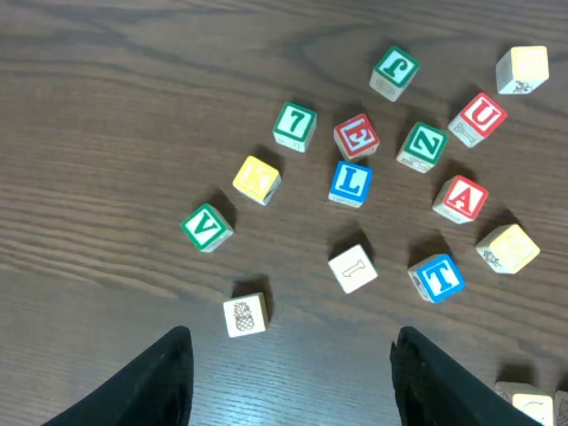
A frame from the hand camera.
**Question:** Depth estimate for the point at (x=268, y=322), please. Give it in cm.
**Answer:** 34.0 cm.

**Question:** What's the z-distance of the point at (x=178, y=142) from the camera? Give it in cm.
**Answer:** 37.0 cm.

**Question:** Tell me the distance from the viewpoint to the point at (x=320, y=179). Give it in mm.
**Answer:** 355 mm.

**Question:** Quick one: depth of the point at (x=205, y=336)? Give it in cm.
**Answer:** 34.4 cm.

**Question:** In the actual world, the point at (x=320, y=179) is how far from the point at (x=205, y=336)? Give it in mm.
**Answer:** 176 mm.

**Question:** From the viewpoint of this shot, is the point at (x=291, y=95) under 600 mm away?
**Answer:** Yes.

